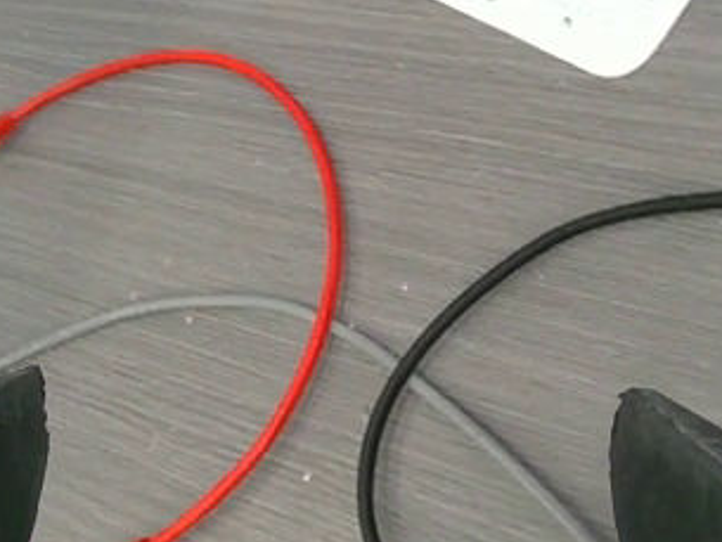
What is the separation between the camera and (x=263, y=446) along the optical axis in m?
0.416

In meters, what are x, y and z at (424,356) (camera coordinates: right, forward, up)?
(0.025, 0.400, -0.033)

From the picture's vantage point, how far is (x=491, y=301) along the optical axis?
1.328 feet

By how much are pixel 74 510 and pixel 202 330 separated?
10.0 centimetres

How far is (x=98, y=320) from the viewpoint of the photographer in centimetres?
47.8

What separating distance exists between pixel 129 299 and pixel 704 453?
0.397 meters

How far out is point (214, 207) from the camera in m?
0.474

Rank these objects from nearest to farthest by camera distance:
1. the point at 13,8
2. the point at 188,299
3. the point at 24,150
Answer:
the point at 188,299 < the point at 24,150 < the point at 13,8

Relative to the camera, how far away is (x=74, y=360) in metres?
0.482

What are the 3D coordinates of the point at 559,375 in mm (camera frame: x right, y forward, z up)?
(74, 385, -39)

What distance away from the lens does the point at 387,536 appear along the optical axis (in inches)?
15.47

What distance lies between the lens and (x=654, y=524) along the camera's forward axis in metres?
0.126

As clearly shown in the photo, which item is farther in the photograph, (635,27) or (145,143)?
(145,143)

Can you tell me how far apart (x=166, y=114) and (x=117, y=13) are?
0.251 ft

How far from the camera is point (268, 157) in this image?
47.0cm

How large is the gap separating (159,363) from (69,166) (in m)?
0.126

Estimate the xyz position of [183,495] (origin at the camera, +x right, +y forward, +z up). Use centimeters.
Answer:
(-7.6, 43.5, -9.6)

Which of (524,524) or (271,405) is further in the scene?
(271,405)

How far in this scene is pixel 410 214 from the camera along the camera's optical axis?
1.415 feet

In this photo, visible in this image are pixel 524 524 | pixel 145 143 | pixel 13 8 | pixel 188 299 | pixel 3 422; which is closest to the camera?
pixel 3 422

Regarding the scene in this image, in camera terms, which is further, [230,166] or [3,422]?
[230,166]

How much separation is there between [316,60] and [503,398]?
0.606 ft

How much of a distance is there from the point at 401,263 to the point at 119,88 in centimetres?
19.2
